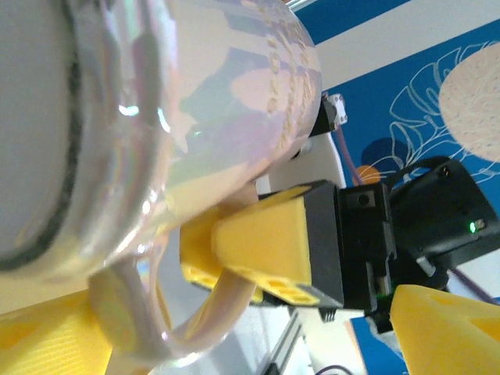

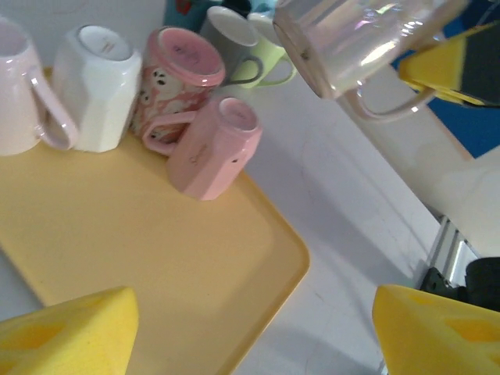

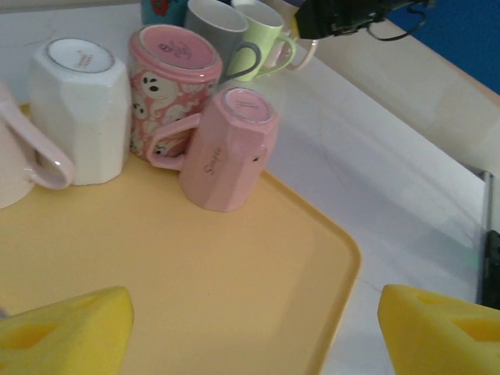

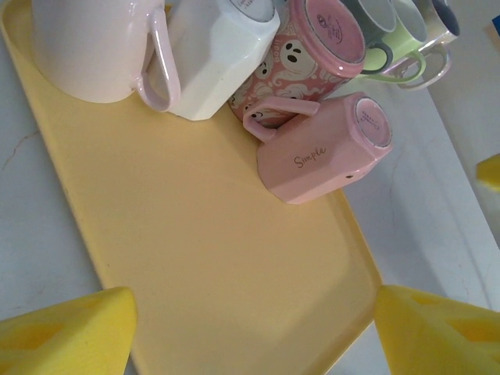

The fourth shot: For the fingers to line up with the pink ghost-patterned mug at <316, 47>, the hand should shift 4.8 centimetres right.
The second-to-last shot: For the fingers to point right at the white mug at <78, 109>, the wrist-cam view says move up.
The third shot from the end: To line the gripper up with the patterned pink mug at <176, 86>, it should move 7.9 centimetres left and 2.9 centimetres up.
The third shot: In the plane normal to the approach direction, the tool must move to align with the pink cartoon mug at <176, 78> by 6.7 centimetres left and 4.2 centimetres up.
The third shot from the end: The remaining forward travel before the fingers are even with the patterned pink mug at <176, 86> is 25.6 centimetres.
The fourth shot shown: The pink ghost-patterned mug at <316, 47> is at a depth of 23.5 centimetres.
